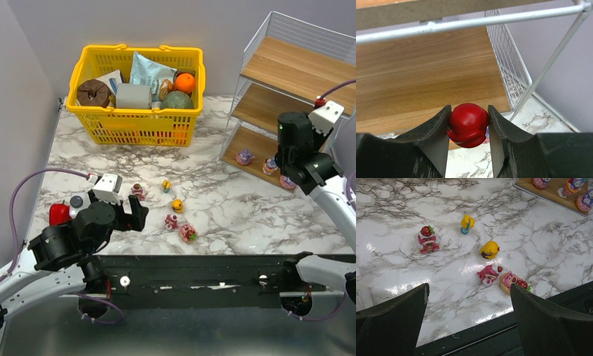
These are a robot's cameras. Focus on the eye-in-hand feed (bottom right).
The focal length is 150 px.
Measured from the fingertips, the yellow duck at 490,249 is 19.7 cm away.
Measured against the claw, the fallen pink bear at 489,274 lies right.
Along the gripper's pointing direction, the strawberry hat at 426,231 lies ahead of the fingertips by 15.5 cm.
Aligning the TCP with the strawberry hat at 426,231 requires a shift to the left.
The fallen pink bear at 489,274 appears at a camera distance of 32.4 cm.
